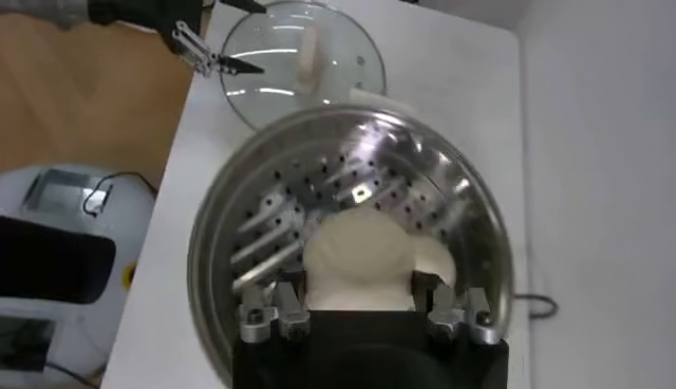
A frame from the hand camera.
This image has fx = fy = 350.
Query: How far into the scene is the point at (171, 264), counting from the camera? A rough figure will do.
Result: 478mm
Query: Determine whether the point at (274, 207) or the point at (126, 181) is closer to the camera.
Result: The point at (274, 207)
Query: What is the distance between the point at (274, 207) and the point at (482, 274), measured point to point? A rough figure will do.
Result: 227mm
